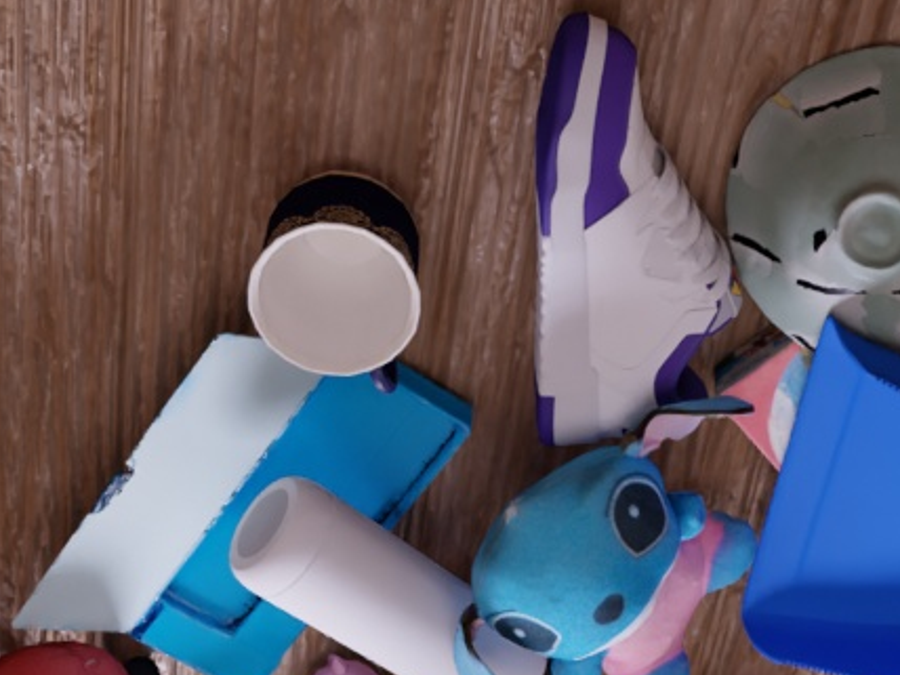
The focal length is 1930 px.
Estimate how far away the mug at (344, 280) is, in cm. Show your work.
Edge pixels: (334, 171), (334, 377)
True size ≈ 10.9 cm
Apparent size = 377 - 171 = 206 px
Depth = focal length * true size / apparent size = 1930 * 10.9 / 206 = 102.1 cm
